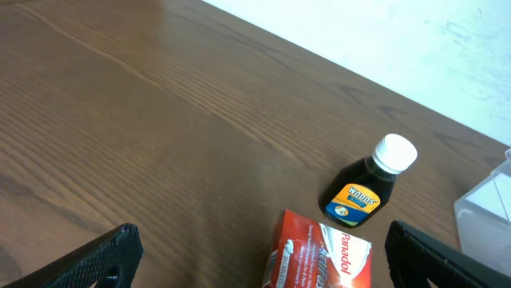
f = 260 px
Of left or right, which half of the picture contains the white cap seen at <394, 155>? right
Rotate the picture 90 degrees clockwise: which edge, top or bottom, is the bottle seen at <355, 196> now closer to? bottom
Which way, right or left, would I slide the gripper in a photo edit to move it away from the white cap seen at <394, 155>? left
